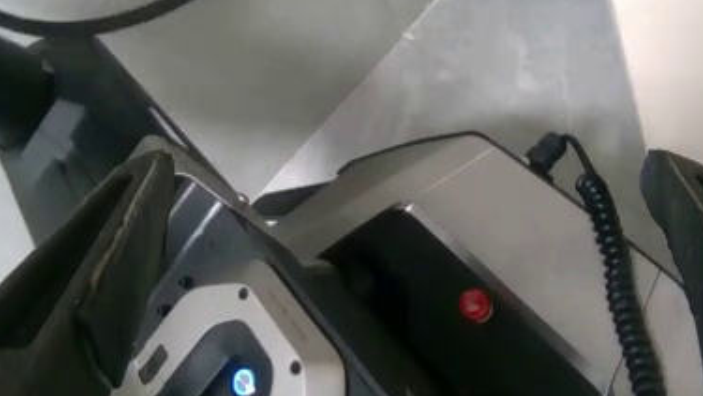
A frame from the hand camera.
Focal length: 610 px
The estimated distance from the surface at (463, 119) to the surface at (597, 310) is 40.4 cm.
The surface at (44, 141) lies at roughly 51.9 cm from the camera.
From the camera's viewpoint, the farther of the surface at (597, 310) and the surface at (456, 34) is the surface at (456, 34).
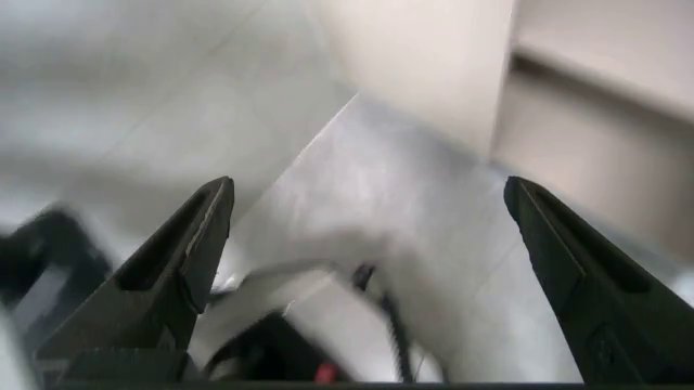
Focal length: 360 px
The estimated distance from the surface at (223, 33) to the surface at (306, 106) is 28.4 cm.
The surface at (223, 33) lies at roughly 63.2 cm from the camera.
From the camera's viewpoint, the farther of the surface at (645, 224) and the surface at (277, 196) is the surface at (277, 196).
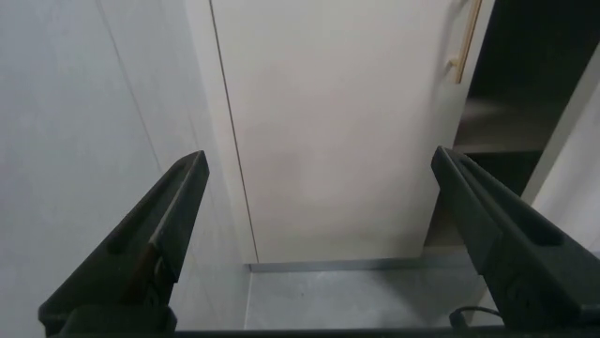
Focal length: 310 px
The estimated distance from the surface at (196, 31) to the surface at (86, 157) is 28.2 cm.
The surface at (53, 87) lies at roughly 19.1 cm from the camera.
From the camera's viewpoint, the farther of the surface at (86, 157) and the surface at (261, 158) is the surface at (261, 158).
